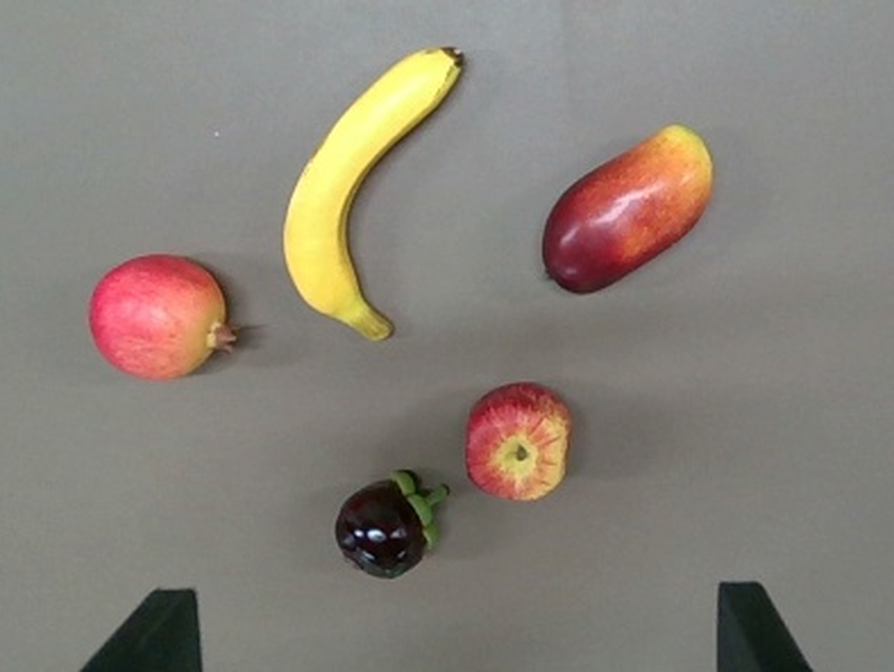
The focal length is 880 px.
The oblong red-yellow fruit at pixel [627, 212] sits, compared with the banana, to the right in the photo.
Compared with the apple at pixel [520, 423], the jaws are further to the left in the image.
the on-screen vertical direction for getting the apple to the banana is up
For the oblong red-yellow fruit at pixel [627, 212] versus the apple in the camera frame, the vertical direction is up.
